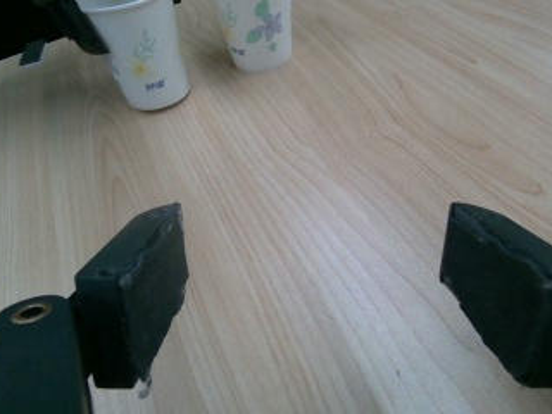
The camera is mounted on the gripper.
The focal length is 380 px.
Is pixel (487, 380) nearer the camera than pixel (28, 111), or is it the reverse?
pixel (487, 380)
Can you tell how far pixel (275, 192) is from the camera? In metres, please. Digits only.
0.239
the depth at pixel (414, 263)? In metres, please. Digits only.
0.195
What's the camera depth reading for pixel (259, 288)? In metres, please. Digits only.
0.200
